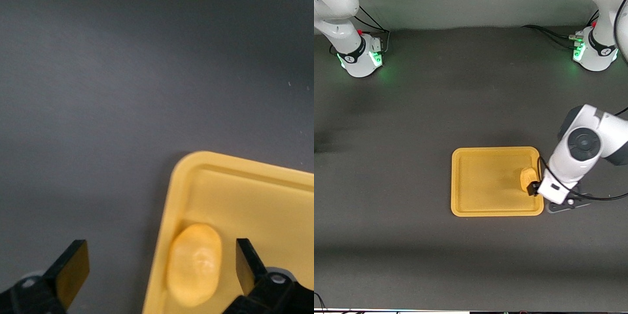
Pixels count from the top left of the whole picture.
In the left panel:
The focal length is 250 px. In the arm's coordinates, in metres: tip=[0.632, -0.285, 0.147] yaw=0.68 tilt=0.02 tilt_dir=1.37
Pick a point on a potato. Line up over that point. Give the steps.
Potato: pixel (193, 261)
Going straight down, the gripper lands at: (168, 206)
Error right in the image ≈ 0.026 m
Error up in the image ≈ -0.055 m
Image right, in the arm's axes = (cos(yaw), sin(yaw)) = (cos(0.68), sin(0.68)) = (0.778, 0.629)
Image up, in the arm's axes = (-sin(yaw), cos(yaw)) = (-0.629, 0.778)
Move = error right × image right + error up × image up = 0.026 × (0.778, 0.629) + (-0.055) × (-0.629, 0.778) = (0.055, -0.026) m
New position = tip + move = (0.632, -0.285) + (0.055, -0.026) = (0.687, -0.311) m
Distance to move = √(0.055² + (-0.026)²) = 0.061 m
Already lined up (within 0.02 m)? 0.061 ≥ 0.02, so no
